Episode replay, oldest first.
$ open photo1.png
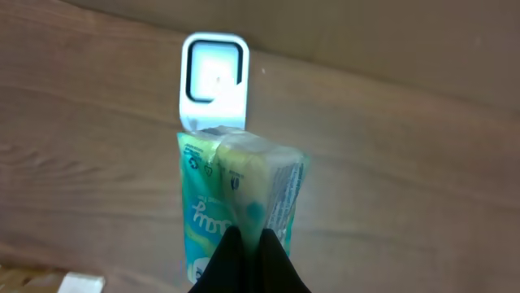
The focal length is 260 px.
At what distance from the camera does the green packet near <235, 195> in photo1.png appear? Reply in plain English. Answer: It's about 3.5 in away.
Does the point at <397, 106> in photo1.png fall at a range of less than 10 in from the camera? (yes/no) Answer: No.
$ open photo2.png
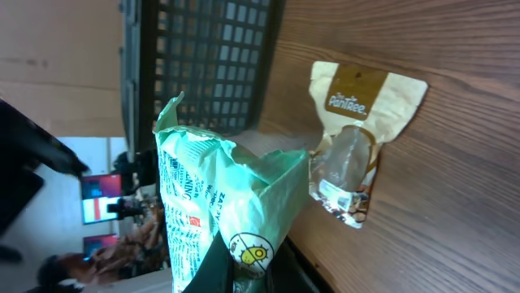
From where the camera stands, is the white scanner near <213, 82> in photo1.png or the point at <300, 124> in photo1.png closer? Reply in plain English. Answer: The white scanner near <213, 82> in photo1.png is closer to the camera.
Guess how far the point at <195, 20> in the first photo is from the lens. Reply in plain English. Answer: That's 16.9 in.
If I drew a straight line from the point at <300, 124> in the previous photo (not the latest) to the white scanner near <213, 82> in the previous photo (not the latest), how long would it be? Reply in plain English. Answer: 5.9 in or so.
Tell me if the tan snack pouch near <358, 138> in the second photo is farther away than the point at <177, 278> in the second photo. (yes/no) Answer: Yes.
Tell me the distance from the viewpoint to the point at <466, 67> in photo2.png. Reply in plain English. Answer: 10.6 in.
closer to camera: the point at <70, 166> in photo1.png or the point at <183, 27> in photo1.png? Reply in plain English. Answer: That would be the point at <70, 166> in photo1.png.
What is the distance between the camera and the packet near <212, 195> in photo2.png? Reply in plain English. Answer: It's about 3.5 in away.
